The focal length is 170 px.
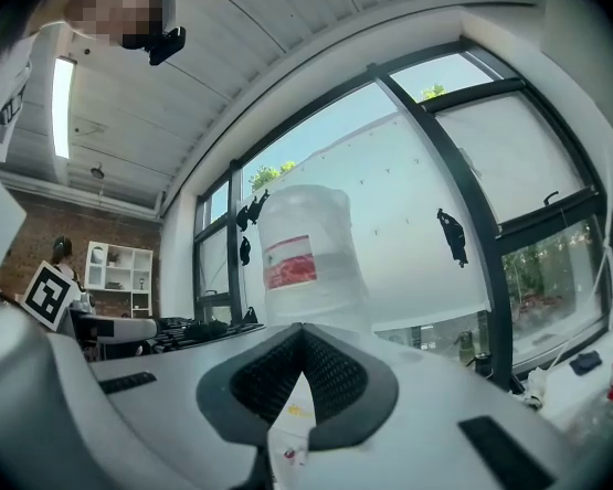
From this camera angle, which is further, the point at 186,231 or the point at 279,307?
the point at 186,231

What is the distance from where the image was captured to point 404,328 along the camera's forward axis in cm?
71.9

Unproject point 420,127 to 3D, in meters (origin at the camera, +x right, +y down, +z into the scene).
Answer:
(0.654, -0.667, 0.731)

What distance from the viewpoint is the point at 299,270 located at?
35.0 centimetres

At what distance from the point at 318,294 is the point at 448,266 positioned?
28.29 inches

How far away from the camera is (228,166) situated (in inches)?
74.11

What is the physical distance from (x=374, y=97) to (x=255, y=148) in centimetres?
130.5

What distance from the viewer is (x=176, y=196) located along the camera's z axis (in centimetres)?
231.5

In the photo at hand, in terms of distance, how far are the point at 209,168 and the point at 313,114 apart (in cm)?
143.4

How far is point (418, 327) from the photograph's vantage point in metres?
0.693

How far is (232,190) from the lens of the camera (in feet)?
5.489

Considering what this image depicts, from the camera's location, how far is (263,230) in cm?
44.5

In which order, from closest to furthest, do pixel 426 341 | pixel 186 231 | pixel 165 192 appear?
pixel 426 341, pixel 186 231, pixel 165 192

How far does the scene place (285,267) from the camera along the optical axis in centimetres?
36.4

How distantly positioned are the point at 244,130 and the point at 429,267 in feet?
6.355

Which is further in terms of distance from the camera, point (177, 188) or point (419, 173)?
point (177, 188)

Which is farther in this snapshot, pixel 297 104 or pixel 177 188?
pixel 177 188

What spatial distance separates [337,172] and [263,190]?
2.428 feet

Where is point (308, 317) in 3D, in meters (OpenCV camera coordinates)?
(0.005, 0.150, 0.329)

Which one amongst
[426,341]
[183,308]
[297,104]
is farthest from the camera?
[183,308]

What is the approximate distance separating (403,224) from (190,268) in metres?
2.431

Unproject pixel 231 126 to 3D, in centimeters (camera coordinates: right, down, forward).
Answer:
(-78.5, -125.8, 144.7)

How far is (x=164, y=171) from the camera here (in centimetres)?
199.3
